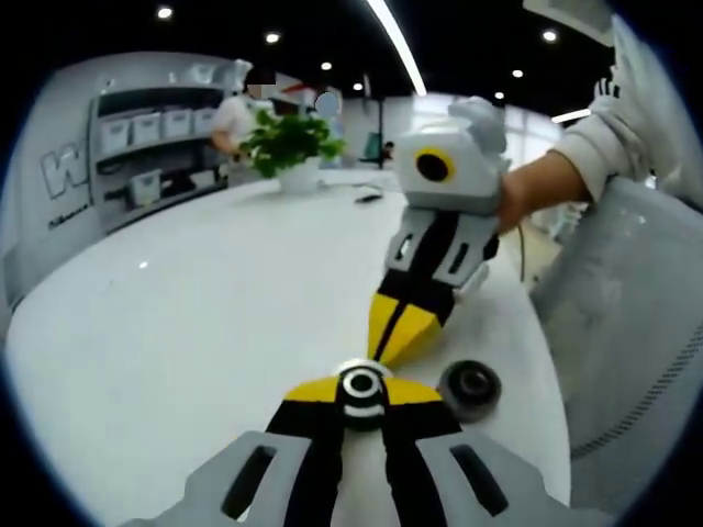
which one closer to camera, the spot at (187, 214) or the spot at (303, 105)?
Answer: spot at (187, 214)
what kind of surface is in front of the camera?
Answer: a smooth white table
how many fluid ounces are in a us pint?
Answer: there are 16 fluid ounces in a us pint.
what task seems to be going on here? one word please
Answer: assembly
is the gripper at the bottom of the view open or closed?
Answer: closed around a round part
